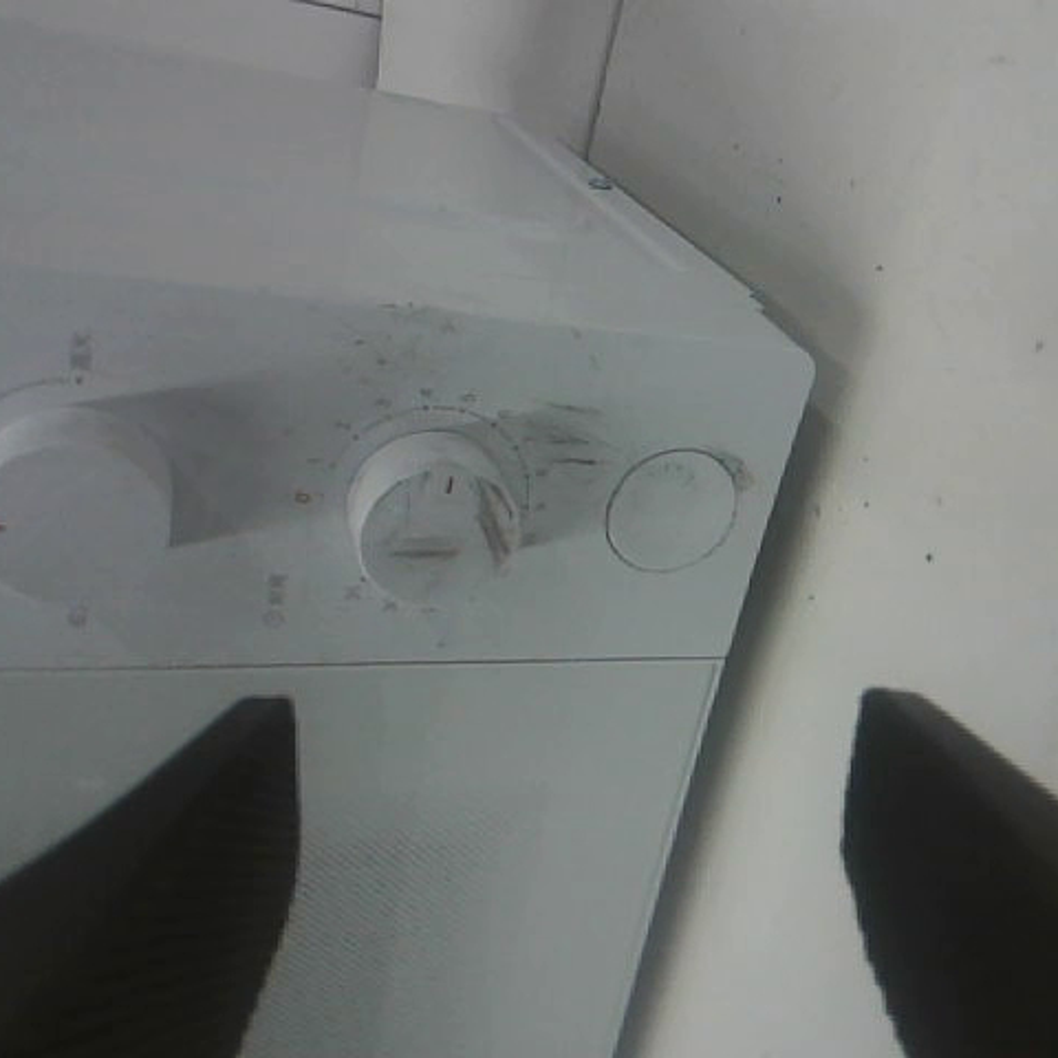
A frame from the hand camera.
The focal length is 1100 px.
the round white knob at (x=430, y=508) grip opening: 3 centimeters.
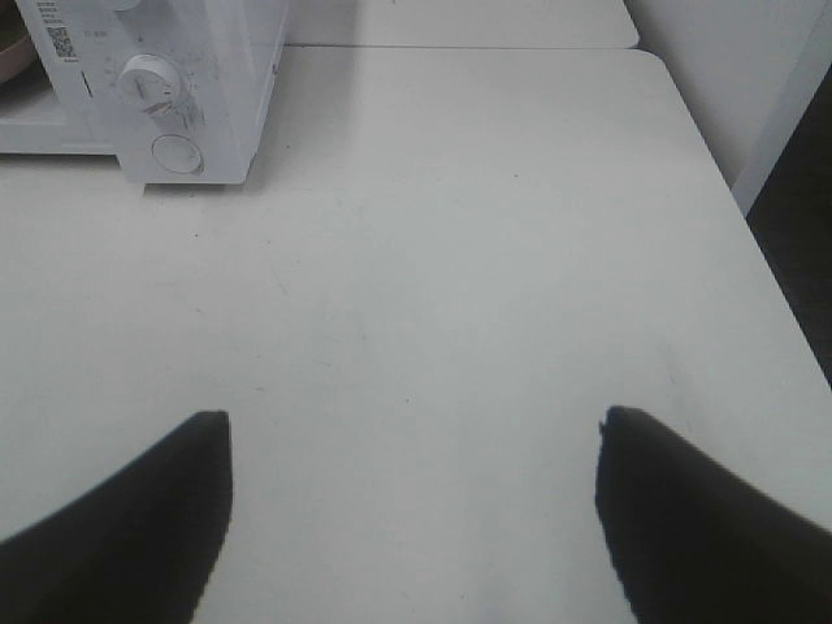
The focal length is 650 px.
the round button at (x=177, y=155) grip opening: 4 centimeters.
